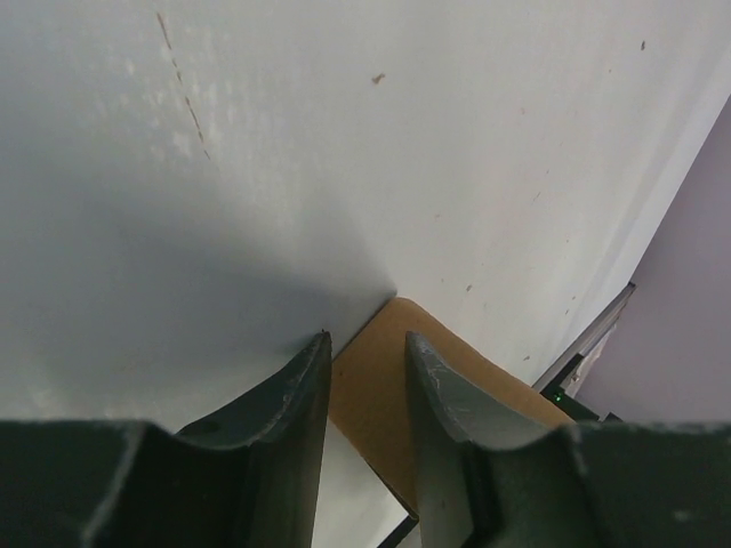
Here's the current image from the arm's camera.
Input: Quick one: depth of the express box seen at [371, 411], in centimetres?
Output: 15.0
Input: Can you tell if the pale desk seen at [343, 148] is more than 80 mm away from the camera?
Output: yep
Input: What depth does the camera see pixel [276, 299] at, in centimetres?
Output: 12.9
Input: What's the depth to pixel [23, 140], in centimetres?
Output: 7.0
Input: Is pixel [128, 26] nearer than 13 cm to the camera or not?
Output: yep
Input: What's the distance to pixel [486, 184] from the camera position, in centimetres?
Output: 18.5
